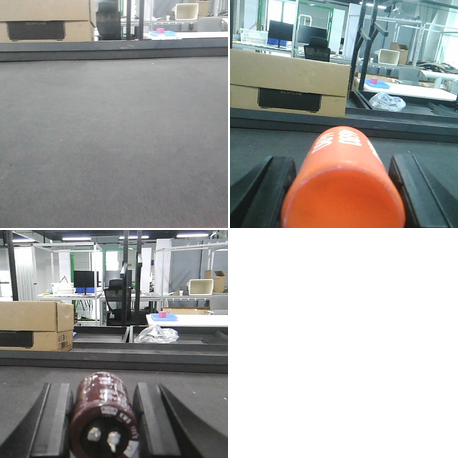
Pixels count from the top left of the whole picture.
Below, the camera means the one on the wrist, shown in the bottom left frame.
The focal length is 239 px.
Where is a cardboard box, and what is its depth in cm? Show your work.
Pixel: (15, 325)
Endpoints: (15, 301), (15, 349)
Size in pixels = 349 - 301 = 48 px
True size ≈ 21.0 cm
Distance = focal length * true size / size in pixels = 239 * 21.0 / 48 = 104.6 cm
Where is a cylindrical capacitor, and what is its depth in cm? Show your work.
Pixel: (103, 403)
Endpoints: (72, 414), (134, 414)
Size in pixels = 134 - 72 = 62 px
True size ≈ 2.5 cm
Distance = focal length * true size / size in pixels = 239 * 2.5 / 62 = 9.6 cm
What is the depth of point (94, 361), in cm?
99.7
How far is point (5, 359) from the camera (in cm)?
105.8
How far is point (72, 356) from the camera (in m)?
1.003
